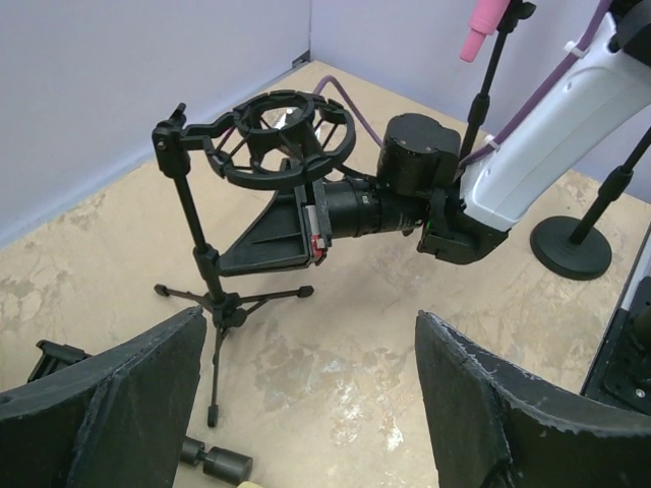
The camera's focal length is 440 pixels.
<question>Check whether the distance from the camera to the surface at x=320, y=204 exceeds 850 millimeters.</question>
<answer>no</answer>
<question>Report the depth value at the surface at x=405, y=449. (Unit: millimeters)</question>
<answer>Depth: 445 millimeters.</answer>
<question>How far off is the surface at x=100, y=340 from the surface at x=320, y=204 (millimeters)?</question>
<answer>Just about 328 millimeters.</answer>
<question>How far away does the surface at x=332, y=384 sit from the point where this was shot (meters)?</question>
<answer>Its depth is about 0.489 meters.</answer>
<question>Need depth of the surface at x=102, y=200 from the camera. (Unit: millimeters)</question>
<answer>The depth is 666 millimeters.</answer>
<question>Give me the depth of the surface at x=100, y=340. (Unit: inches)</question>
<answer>It's roughly 20.5 inches from the lens.</answer>
